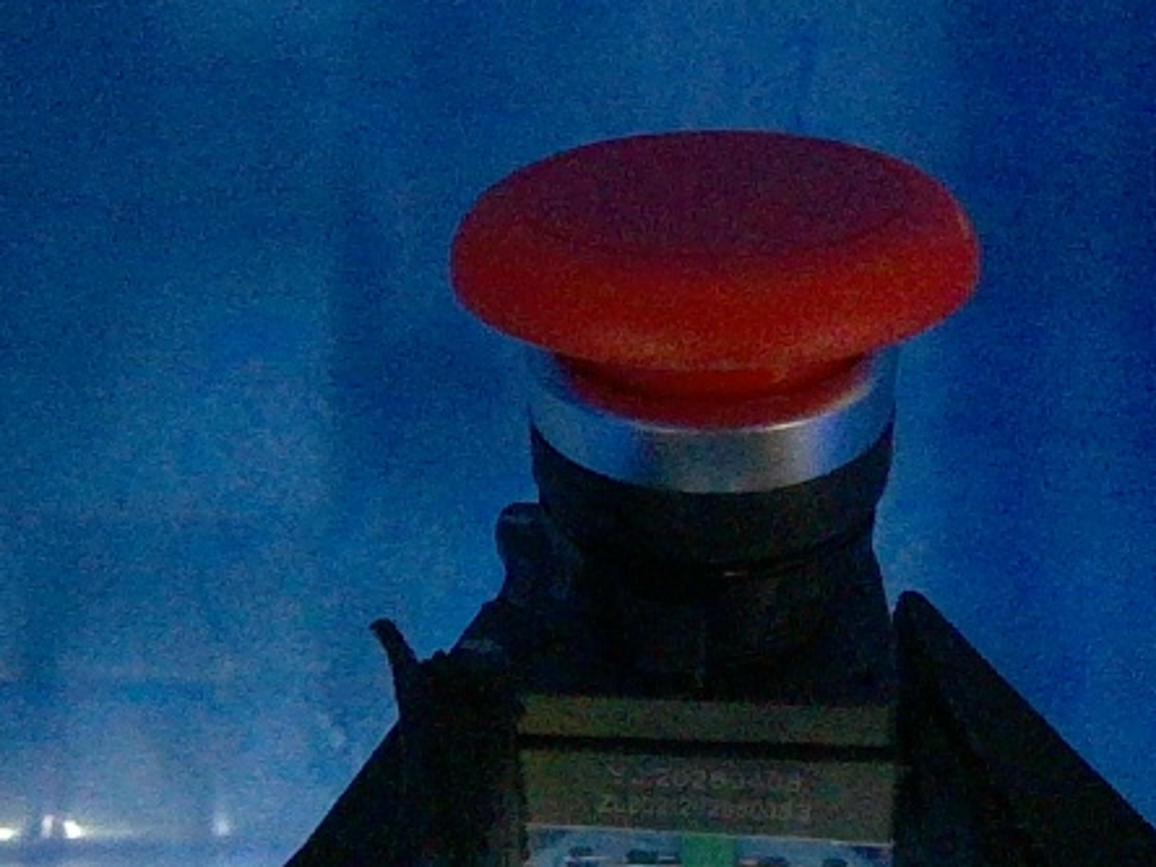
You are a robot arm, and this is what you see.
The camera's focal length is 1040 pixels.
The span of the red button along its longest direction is 39 millimetres.
